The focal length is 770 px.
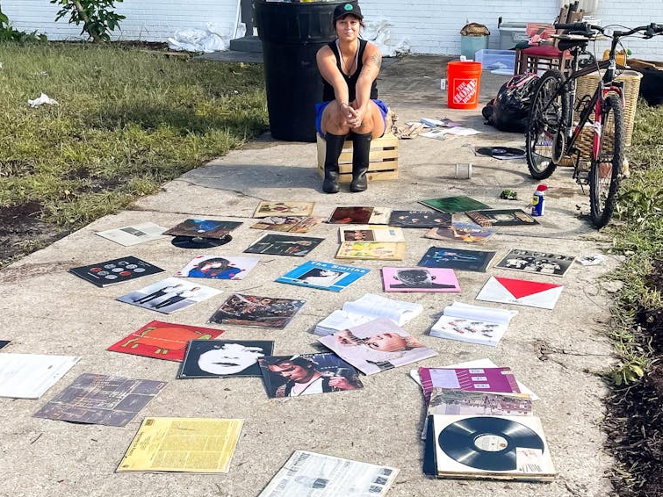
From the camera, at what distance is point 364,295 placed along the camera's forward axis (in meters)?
3.79

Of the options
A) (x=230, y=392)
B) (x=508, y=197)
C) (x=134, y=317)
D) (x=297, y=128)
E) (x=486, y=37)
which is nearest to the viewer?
(x=230, y=392)

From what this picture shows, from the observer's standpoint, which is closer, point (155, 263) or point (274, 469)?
point (274, 469)

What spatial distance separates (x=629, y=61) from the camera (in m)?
9.24

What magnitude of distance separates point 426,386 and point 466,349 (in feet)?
1.22

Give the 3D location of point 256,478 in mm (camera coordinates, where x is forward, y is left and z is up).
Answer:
(2498, 238, -737)

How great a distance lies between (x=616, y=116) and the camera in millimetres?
4548

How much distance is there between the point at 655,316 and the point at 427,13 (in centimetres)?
895

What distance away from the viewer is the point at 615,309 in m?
3.60

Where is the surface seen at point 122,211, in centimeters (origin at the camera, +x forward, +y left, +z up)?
(517, 139, 25)

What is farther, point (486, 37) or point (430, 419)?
point (486, 37)

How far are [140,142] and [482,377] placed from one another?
4.62 m

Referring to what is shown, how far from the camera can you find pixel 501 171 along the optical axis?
5.97 meters

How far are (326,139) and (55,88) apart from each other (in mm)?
4605

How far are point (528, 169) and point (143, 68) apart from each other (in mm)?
5868

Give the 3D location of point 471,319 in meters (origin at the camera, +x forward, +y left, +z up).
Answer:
(3.52, -0.64, -0.32)

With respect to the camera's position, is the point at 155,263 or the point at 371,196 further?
the point at 371,196

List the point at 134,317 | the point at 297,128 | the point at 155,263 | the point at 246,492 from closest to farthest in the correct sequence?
1. the point at 246,492
2. the point at 134,317
3. the point at 155,263
4. the point at 297,128

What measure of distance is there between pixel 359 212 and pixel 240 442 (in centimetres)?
257

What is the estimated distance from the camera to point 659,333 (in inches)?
133

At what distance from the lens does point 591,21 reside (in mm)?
10523

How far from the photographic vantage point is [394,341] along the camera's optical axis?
10.9 feet

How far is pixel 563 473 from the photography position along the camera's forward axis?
2489 mm
